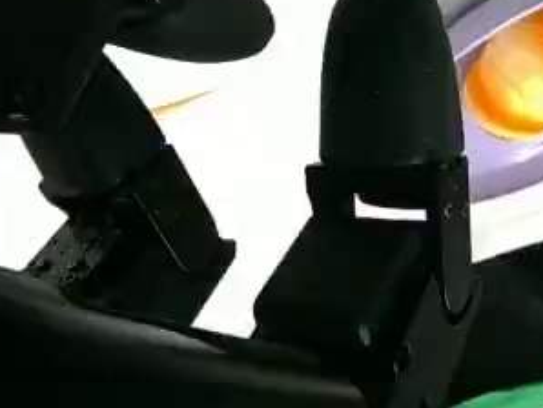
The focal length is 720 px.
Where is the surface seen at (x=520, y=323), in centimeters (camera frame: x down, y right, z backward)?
(15.7, 32.5, -89.9)

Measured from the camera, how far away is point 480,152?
1.298 feet

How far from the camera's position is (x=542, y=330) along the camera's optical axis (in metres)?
0.900

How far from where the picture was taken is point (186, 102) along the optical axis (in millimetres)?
286

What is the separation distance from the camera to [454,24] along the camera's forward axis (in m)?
0.282

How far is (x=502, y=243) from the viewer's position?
577 millimetres

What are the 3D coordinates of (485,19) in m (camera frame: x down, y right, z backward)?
(-0.071, 0.081, -0.265)

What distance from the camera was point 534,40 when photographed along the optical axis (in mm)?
276

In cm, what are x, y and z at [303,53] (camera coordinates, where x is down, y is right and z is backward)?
(-5.8, 1.3, -27.8)

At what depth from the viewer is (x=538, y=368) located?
886mm

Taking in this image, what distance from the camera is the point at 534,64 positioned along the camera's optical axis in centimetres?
28.1

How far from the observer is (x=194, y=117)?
296mm

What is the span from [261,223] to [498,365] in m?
0.599

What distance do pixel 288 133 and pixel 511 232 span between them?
306mm
